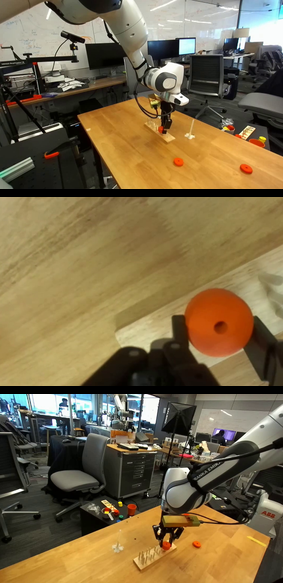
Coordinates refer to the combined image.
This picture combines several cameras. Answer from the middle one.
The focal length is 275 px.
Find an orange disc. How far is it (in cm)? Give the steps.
Position in the image: (212, 308)
Edges: (214, 288), (226, 356)
Apparent span = sqrt((226 - 214)^2 + (356 - 288)^2) = 69 px
Real span ≈ 3.8 cm
Depth = focal length * real span / apparent span = 275 * 3.8 / 69 = 15.1 cm
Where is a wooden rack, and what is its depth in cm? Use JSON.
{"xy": [145, 327], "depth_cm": 18.9}
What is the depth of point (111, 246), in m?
0.191
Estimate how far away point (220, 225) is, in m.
0.188
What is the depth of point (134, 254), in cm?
19.2
